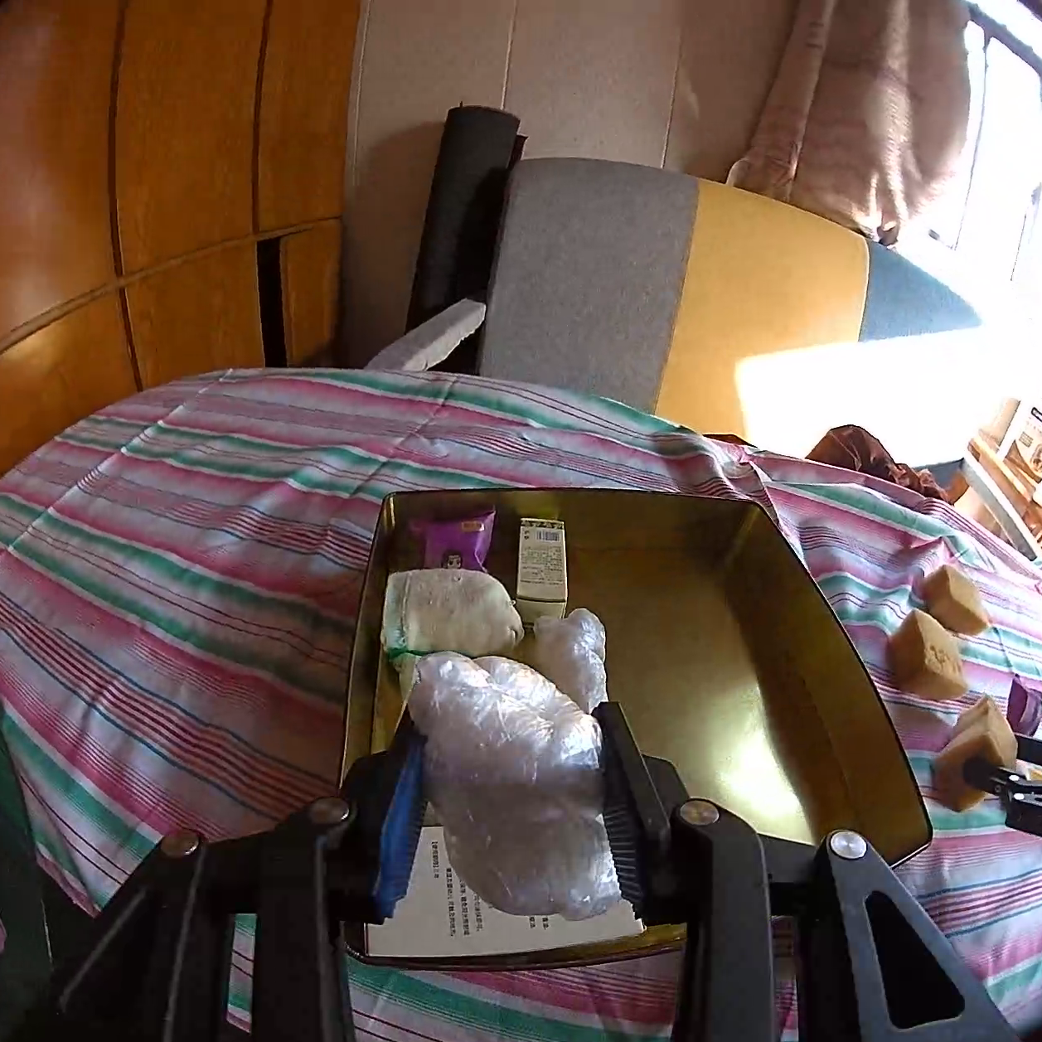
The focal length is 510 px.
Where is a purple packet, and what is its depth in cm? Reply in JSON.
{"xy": [452, 544], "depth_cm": 32.1}
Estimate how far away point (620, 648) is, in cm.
31.2
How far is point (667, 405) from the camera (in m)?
0.95
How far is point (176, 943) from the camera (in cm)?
4.3
